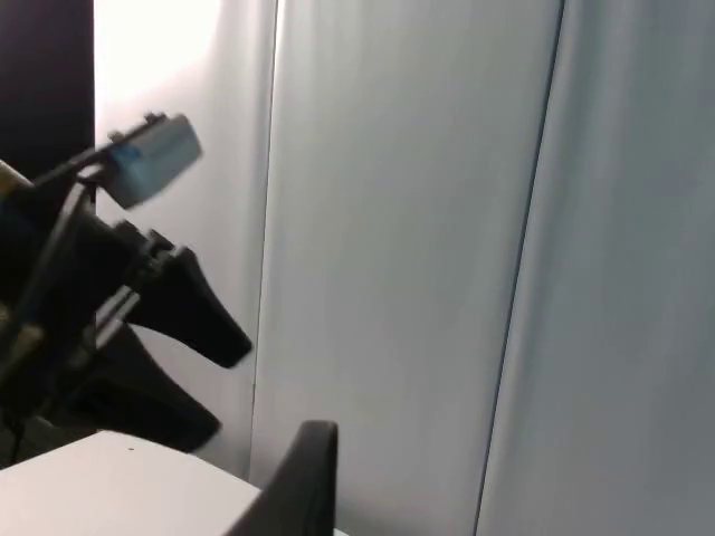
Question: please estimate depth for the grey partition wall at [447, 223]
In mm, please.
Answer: 798 millimetres

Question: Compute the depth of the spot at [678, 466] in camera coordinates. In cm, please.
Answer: 70.1 centimetres

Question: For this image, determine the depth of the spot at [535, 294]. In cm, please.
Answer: 75.1 centimetres

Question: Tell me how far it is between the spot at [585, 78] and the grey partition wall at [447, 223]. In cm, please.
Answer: 21.5 centimetres

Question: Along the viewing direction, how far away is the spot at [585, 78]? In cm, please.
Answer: 67.6 centimetres

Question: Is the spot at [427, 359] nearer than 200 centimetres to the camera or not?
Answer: Yes

